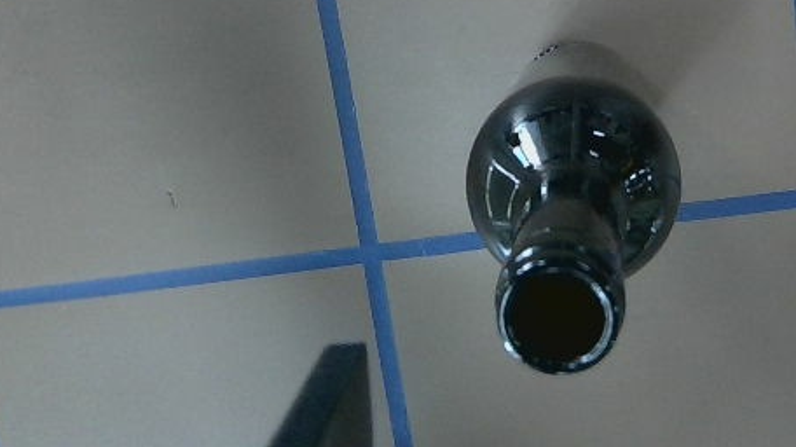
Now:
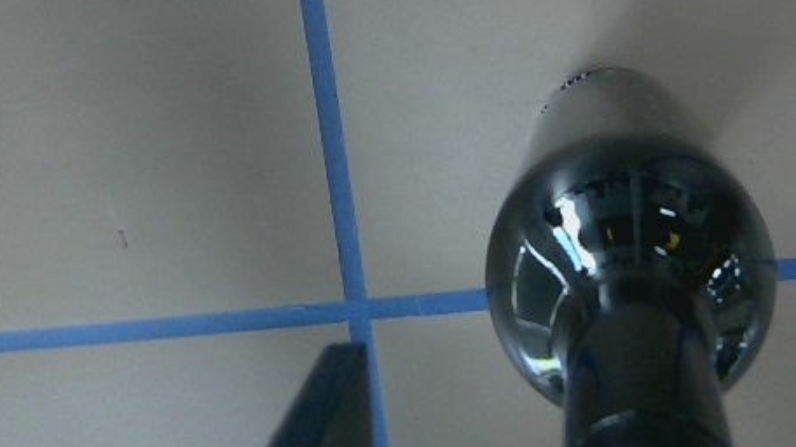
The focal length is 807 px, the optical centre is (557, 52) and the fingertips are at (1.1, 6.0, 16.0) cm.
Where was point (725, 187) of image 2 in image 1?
[646, 118]
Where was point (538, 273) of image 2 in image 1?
[500, 181]
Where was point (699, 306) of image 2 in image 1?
[615, 196]
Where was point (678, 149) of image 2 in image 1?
[615, 91]
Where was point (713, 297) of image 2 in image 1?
[627, 193]
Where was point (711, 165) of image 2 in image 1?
[642, 105]
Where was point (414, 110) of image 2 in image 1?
[413, 83]
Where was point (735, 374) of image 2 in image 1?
[647, 256]
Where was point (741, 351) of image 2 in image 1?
[650, 236]
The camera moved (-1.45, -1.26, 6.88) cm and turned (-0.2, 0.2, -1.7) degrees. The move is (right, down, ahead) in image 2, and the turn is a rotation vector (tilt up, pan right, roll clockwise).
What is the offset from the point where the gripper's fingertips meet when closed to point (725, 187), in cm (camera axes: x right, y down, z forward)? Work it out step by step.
Same point in image 1: (646, 118)
Lens distortion: small
Corrected for the turn = (646, 118) rotated by (0.2, -0.2, 1.7) degrees = (641, 118)
Parallax in x = 641 - 725 = -84 px
Pixels from centre = 641 - 557 = 84 px
Depth = (focal length × move right - pixels from centre × move ahead) / parallax = (807 × (-1.45) - 84 × 6.88) / (-84) = (-1170.15 - 577.92) / (-84) = -1748.07 / (-84) = 20.8 cm
Right of the camera = (x - centre x) × depth / focal length = (725 - 557) × 20.8 / 807 = 4.3 cm
Down from the camera = (y - centre y) × depth / focal length = (187 - 52) × 20.8 / 807 = 3.5 cm
Offset = (right, down, depth) - fingertips = (4.3, 3.5, 20.8) - (1.1, 6.0, 16.0) = (3.2, -2.5, 4.8) cm
Between the fingers? no
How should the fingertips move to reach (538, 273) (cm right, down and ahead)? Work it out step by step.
Same point in image 1: (500, 181)
Lens distortion: small
Corrected for the turn = (500, 181) rotated by (0.2, -0.2, 1.7) degrees = (493, 176)
Parallax in y = 176 - 273 = -97 px
Pixels from centre = 176 - 52 = 124 px
Depth = (focal length × move down - pixels from centre × move ahead) / parallax = (807 × (-1.26) - 124 × 6.88) / (-97) = (-1016.82 - 853.12) / (-97) = -1869.94 / (-97) = 19.3 cm
Right of the camera = (x - centre x) × depth / focal length = (538 - 557) × 19.3 / 807 = -0.5 cm
Down from the camera = (y - centre y) × depth / focal length = (273 - 52) × 19.3 / 807 = 5.3 cm
Offset = (right, down, depth) - fingertips = (-0.5, 5.3, 19.3) - (1.1, 6.0, 16.0) = (-1.6, -0.7, 3.3) cm
Between the fingers? no
